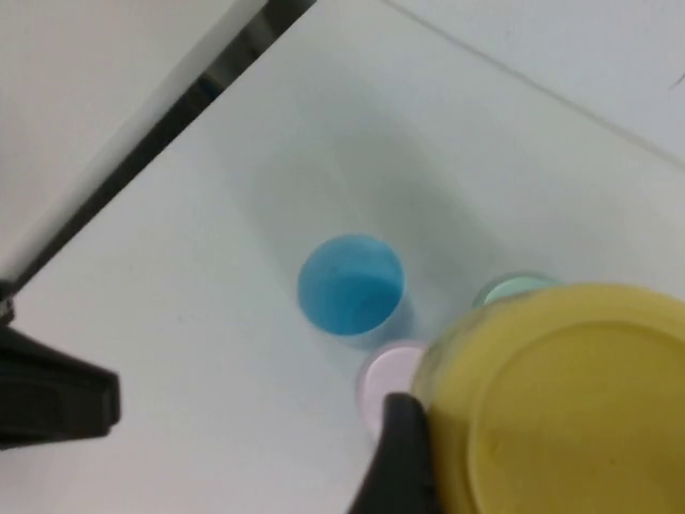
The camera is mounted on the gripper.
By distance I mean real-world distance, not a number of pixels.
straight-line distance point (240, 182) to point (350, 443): 27 cm
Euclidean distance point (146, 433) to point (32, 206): 30 cm
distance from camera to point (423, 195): 56 cm
